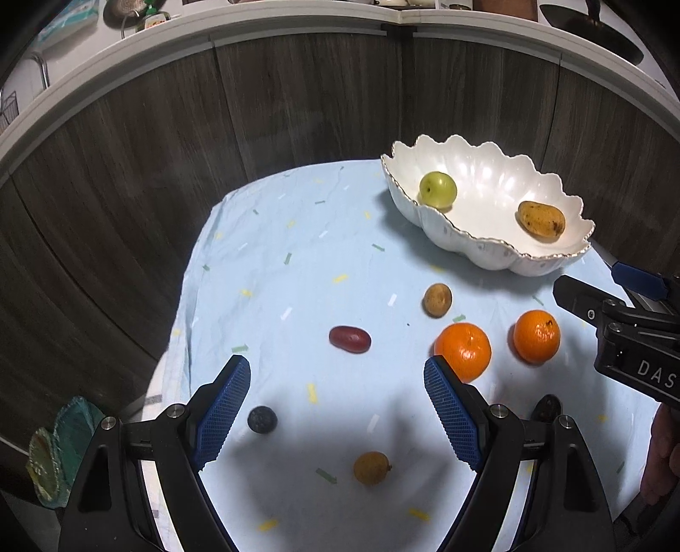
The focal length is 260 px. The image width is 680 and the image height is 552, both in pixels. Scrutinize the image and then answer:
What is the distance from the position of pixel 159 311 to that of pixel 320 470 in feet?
1.661

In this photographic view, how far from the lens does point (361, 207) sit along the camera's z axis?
33.2cm

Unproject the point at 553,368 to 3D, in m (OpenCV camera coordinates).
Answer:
(0.195, 0.072, 0.167)

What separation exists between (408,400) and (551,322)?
0.445 ft

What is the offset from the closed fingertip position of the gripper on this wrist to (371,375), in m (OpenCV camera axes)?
(0.027, 0.031, 0.059)

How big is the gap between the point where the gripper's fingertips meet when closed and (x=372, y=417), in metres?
0.072

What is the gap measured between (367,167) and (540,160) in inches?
14.33

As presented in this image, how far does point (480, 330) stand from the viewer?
6.78 inches

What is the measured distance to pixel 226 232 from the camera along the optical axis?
1.024 feet

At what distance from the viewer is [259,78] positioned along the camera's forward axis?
329mm

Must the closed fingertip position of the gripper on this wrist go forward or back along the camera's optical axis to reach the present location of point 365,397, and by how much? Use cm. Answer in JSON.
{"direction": "forward", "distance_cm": 4.8}

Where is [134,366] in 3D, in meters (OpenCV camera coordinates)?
(-0.510, 0.197, 0.487)

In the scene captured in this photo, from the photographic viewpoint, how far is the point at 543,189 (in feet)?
0.927

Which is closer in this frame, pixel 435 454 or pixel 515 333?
pixel 435 454

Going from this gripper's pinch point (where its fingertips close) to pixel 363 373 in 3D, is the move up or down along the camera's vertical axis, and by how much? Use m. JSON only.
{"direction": "down", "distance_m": 0.030}

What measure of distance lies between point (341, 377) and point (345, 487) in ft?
0.275

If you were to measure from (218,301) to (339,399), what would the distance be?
15.1 centimetres

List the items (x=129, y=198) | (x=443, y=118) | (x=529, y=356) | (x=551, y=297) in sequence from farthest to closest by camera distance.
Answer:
(x=443, y=118)
(x=129, y=198)
(x=551, y=297)
(x=529, y=356)

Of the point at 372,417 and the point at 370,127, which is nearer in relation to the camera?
the point at 372,417

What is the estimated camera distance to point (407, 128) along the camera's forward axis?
58.9 centimetres

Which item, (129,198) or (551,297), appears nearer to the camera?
(551,297)

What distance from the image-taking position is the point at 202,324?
0.735 feet

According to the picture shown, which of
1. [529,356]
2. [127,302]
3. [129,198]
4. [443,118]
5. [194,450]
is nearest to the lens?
[194,450]

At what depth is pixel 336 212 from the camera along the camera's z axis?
328mm

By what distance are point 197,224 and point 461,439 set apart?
50.7 cm

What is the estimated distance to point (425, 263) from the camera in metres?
0.261

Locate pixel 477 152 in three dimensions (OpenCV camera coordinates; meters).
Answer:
(0.229, -0.221, 0.338)
